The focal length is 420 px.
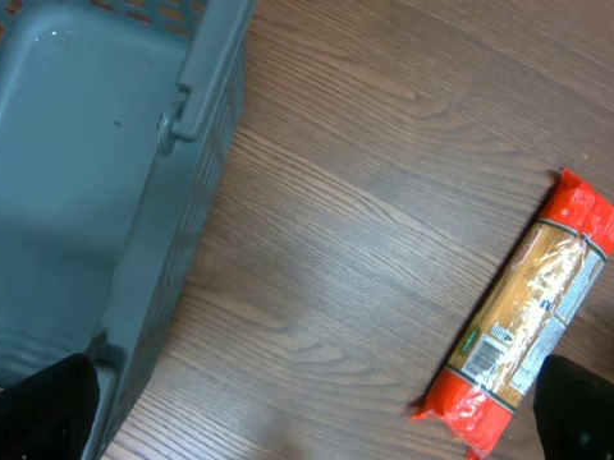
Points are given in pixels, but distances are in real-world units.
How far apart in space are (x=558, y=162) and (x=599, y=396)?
0.452 meters

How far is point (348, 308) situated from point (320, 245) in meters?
0.071

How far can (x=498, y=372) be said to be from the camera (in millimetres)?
396

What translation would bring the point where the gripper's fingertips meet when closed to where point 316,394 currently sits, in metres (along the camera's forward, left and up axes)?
(0.331, -0.010, -0.135)

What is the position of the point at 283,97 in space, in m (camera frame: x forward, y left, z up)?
(0.440, 0.025, 0.140)

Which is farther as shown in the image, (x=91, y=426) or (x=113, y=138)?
(x=113, y=138)

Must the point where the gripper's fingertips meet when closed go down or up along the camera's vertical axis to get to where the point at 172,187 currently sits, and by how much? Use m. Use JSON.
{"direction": "up", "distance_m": 0.051}

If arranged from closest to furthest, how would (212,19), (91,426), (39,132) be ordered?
1. (91,426)
2. (212,19)
3. (39,132)

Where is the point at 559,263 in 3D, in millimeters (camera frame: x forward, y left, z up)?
(408, -251, -34)

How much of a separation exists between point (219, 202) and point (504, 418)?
0.354 metres

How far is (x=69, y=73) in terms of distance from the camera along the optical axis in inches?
16.42

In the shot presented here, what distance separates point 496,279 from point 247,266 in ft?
0.870

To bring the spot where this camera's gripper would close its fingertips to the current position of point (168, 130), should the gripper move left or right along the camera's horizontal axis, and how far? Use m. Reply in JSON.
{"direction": "left", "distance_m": 0.054}

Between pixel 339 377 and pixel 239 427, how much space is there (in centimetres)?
11.3

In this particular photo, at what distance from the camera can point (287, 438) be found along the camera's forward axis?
0.423 m

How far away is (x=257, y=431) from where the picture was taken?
16.62 inches

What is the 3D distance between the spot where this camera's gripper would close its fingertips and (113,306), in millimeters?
97

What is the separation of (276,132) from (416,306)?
0.234m

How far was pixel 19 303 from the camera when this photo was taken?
1.321 feet

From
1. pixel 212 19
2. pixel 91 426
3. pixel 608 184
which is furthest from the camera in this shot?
pixel 608 184

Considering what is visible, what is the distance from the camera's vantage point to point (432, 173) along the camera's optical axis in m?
0.444

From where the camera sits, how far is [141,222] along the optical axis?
0.163 metres

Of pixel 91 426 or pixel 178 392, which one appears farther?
pixel 178 392

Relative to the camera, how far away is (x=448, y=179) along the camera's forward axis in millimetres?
445

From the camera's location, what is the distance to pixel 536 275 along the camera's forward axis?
0.412 metres

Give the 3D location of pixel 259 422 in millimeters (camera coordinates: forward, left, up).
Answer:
(423, 49, -197)
